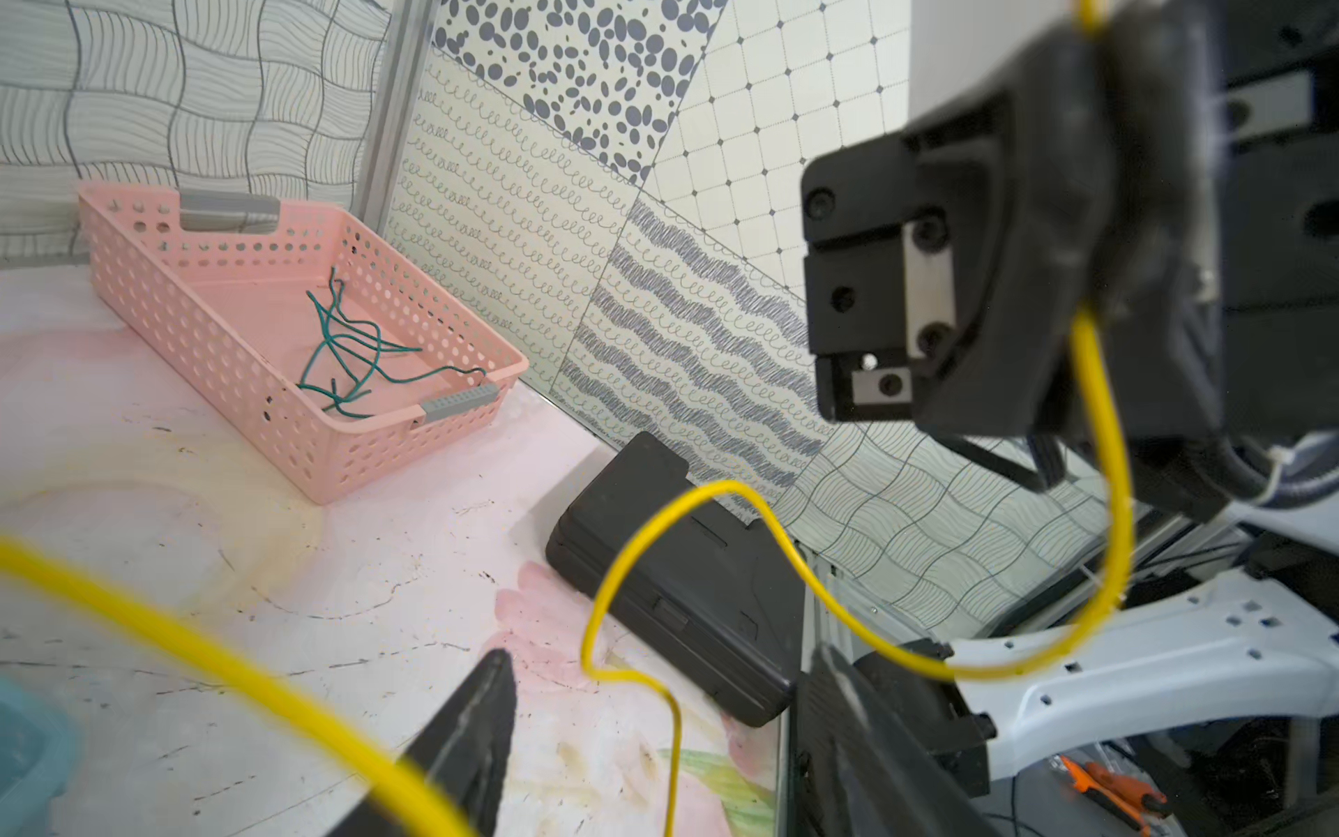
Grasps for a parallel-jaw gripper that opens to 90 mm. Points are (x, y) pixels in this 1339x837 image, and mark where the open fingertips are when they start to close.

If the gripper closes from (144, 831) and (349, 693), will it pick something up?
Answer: Yes

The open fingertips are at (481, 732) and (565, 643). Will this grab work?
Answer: No

